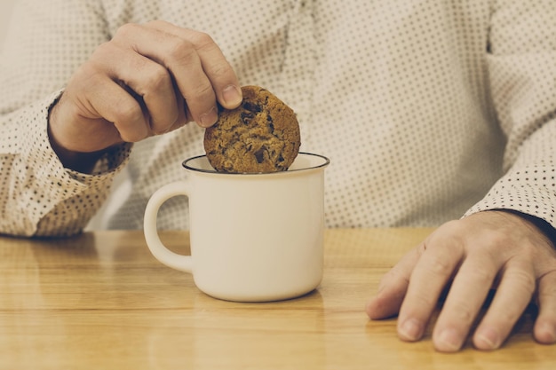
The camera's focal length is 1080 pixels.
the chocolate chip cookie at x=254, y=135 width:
58 millimetres.
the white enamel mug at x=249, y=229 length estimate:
108 millimetres.
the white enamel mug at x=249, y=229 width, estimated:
76 millimetres.
